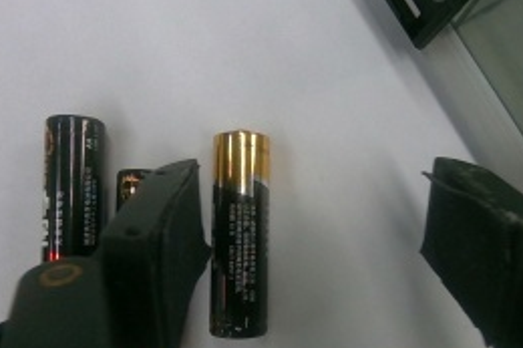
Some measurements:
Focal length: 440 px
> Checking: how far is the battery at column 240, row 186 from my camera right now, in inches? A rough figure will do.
4
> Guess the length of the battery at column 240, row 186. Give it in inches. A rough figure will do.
2
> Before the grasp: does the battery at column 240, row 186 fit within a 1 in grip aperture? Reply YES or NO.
YES
